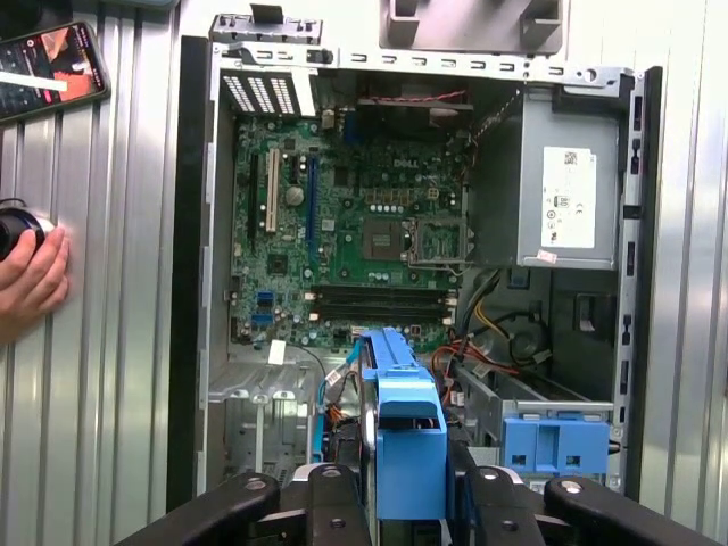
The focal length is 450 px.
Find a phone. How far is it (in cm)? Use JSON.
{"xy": [51, 68], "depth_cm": 47.5}
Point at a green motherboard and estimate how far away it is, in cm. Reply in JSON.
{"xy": [349, 230], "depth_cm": 48.5}
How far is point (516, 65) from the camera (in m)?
0.33
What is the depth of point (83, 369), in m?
0.49
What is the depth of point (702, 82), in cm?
51.6
